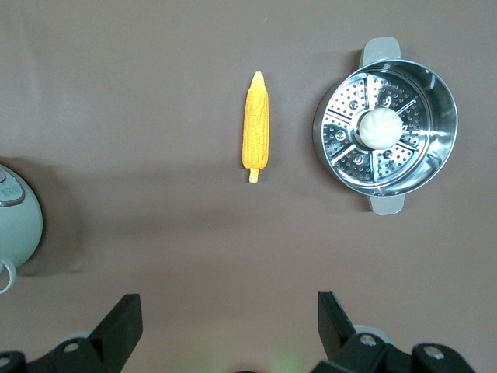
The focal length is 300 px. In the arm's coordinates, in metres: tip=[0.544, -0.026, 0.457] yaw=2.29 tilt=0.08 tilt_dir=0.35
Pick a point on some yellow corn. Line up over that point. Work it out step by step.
Yellow corn: at (256, 122)
Spot straight below the gripper: (248, 176)
Error right in the image: about 0.017 m
Error up in the image: about 0.102 m
Image right, in the arm's axes = (cos(yaw), sin(yaw)) = (cos(2.29), sin(2.29)) = (-0.659, 0.752)
Image up, in the arm's axes = (-sin(yaw), cos(yaw)) = (-0.752, -0.659)
Move = error right * image right + error up * image up = 0.017 * (-0.659, 0.752) + 0.102 * (-0.752, -0.659) = (-0.088, -0.054) m
Target = tip + move = (0.544, -0.026) + (-0.088, -0.054) = (0.456, -0.080) m
Distance to move = sqrt((-0.088)^2 + (-0.054)^2) = 0.103 m
Lined up already (within 0.02 m)? 0.103 >= 0.02, so no
